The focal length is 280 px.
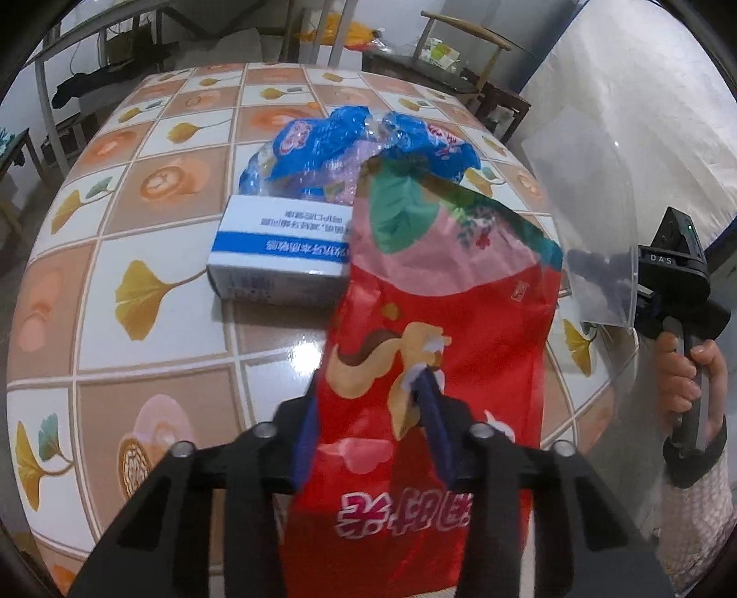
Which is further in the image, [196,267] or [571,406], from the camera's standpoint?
[571,406]

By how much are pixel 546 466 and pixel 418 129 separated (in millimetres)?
204

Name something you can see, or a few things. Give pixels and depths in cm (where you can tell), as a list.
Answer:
- tiled table [160, 345]: 11.1 cm
- red snack bag [441, 322]: 12.5 cm
- wooden chair [469, 28]
- blue-and-white box [276, 257]: 11.3 cm
- crumpled blue plastic wrapper [331, 143]: 14.5 cm

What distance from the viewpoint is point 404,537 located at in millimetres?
92

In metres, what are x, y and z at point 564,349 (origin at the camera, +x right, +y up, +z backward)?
(0.150, -0.030, -0.180)

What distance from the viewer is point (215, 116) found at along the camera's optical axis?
0.702 feet

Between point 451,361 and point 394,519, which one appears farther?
point 451,361

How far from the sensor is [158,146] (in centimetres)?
17.4

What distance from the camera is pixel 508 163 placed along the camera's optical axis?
0.317m

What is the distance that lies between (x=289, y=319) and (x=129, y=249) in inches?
4.59

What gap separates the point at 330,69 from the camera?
1.184 ft

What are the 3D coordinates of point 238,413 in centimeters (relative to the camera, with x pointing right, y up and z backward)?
(-5.7, -4.6, -11.0)

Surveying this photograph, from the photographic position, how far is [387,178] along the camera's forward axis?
0.122 metres

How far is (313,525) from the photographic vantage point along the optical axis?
0.087 metres

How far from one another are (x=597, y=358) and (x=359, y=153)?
252 millimetres

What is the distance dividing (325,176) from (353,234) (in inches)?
2.02

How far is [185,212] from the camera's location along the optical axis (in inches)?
5.89

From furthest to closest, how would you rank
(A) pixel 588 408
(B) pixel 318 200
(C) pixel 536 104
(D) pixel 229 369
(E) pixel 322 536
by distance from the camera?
(C) pixel 536 104 → (A) pixel 588 408 → (B) pixel 318 200 → (D) pixel 229 369 → (E) pixel 322 536
